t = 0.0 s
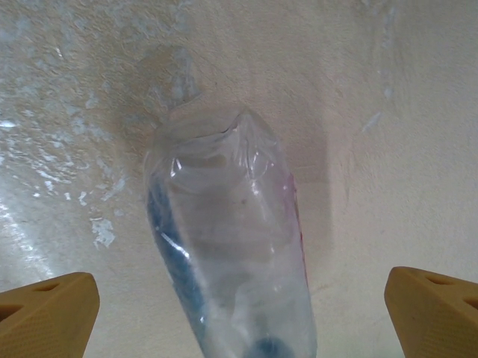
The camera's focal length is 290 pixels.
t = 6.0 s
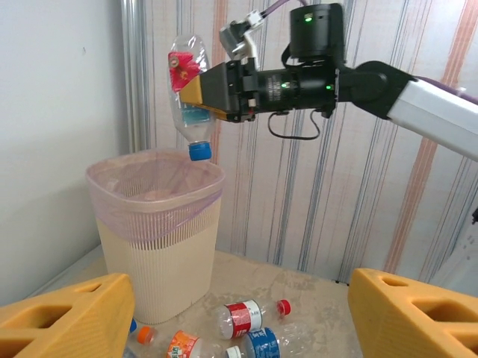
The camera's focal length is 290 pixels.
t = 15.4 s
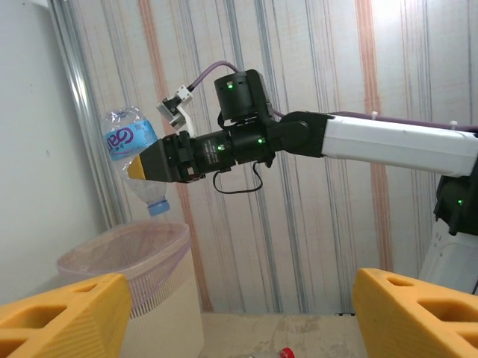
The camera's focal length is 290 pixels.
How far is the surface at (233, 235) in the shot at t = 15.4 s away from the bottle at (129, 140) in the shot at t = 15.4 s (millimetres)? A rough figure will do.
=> It's about 485mm.
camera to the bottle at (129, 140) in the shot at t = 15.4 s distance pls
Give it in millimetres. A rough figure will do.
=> It's about 436mm away.
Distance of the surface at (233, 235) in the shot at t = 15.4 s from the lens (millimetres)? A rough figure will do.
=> Its depth is about 839mm.
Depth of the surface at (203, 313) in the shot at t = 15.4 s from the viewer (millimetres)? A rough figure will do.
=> Roughly 841mm.
